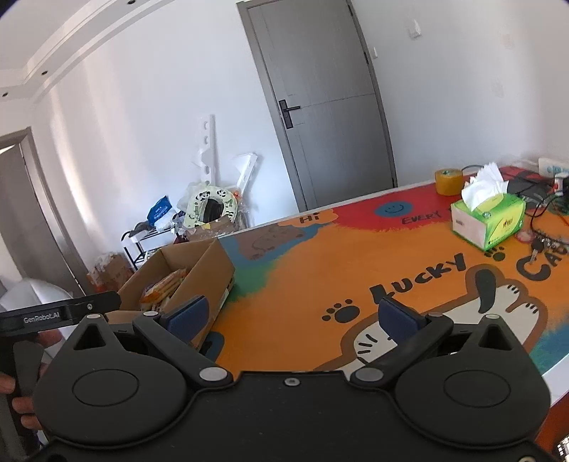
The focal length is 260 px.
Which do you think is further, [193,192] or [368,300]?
[193,192]

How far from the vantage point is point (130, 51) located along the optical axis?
1.555 meters

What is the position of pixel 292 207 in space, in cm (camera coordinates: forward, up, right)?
(221.7, 22.5, -0.1)

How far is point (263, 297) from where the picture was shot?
455 millimetres

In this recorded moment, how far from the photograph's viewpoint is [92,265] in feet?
7.636

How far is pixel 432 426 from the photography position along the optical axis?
0.036m

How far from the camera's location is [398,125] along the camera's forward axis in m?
1.689

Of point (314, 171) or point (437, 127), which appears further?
point (314, 171)

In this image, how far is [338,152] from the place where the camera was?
2039 mm

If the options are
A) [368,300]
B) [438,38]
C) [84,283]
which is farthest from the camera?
[84,283]

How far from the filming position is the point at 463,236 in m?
0.420

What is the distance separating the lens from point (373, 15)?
1275 mm

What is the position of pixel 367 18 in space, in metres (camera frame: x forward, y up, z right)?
(1.381, 1.552, 0.536)

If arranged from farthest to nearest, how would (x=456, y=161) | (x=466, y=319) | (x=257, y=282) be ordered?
1. (x=456, y=161)
2. (x=257, y=282)
3. (x=466, y=319)

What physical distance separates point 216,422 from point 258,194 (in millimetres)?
2161

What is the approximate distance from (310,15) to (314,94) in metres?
0.704

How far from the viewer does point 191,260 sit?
0.509m

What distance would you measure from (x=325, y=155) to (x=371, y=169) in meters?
0.409

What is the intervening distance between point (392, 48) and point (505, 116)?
99.1cm

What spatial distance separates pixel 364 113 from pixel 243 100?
0.950 meters

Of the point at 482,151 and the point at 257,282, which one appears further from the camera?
the point at 482,151

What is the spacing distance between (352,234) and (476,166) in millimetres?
830

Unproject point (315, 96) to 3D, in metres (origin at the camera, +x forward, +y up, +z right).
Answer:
(1.845, 1.062, 0.176)
